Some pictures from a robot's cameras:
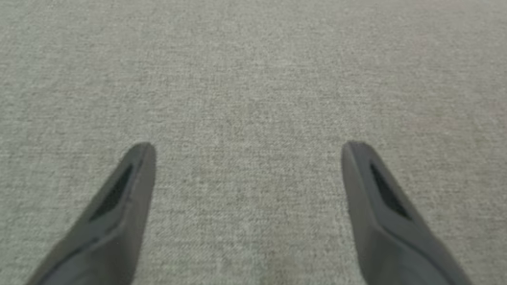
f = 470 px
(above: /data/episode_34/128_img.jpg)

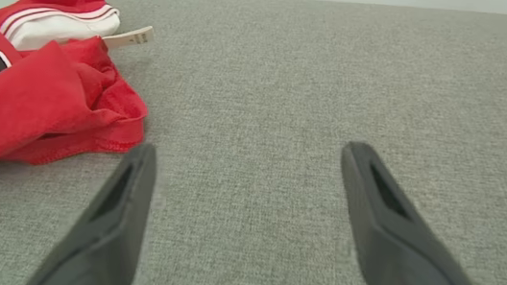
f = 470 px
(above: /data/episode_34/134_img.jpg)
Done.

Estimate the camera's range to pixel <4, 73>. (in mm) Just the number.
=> 210
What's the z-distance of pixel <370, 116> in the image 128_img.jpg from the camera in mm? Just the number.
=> 215
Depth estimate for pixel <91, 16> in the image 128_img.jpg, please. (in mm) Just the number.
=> 268
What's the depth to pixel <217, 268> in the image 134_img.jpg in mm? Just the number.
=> 199
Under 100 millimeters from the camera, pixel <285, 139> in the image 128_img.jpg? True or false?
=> false
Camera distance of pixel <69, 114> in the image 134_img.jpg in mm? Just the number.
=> 212
